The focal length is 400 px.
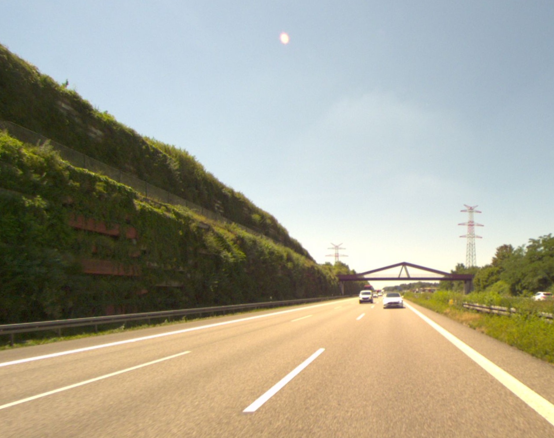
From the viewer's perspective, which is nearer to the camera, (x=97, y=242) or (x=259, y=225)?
(x=97, y=242)

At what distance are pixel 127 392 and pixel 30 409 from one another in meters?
1.30

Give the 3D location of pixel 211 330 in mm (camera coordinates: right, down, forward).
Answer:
(-2963, 5372, 20135)

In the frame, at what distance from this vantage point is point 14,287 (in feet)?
66.5

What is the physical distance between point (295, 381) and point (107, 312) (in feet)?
67.3

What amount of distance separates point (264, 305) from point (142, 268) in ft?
64.1

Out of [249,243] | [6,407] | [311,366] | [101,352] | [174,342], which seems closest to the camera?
[6,407]

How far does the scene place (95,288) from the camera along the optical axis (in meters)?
25.1

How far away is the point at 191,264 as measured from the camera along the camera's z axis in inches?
1417

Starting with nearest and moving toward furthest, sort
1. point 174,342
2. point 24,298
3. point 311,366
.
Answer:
point 311,366, point 174,342, point 24,298

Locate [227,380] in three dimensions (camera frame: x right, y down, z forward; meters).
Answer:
(-0.94, 3.16, 7.97)

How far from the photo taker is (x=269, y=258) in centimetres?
5673

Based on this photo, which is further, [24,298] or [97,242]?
[97,242]

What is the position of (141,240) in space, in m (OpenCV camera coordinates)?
(-8.55, 1.70, 30.69)

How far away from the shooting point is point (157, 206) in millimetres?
34809

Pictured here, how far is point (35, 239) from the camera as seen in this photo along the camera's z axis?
2210 centimetres

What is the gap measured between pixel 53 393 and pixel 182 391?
238 cm

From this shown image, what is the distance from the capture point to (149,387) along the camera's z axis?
7960mm

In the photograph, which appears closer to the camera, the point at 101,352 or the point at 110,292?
the point at 101,352

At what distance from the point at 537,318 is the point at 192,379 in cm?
953

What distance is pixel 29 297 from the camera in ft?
69.6

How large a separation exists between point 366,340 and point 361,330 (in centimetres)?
375

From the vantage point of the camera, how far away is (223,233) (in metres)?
43.9
